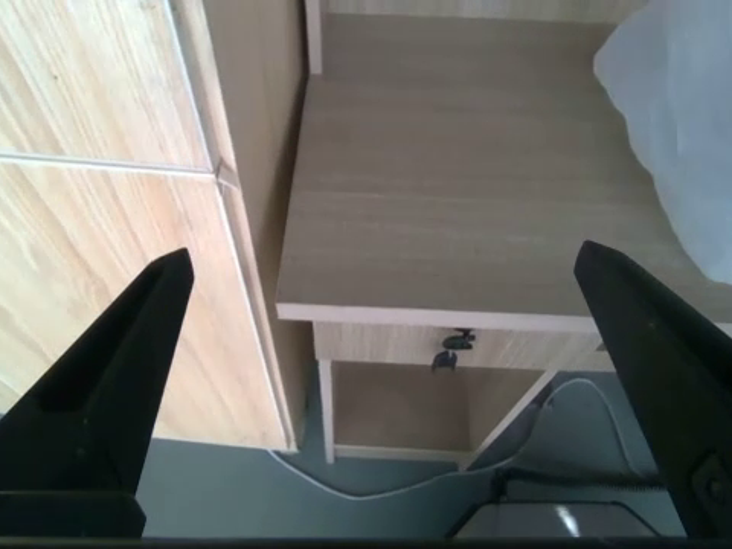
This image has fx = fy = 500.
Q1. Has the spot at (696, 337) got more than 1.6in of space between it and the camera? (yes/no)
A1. yes

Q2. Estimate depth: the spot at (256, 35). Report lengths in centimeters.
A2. 40.2cm

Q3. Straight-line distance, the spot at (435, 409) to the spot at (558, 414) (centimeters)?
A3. 32.2cm

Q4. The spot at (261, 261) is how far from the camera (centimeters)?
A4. 49.2cm

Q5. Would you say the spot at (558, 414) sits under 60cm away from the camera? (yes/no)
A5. no

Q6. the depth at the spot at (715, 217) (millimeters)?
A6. 445mm

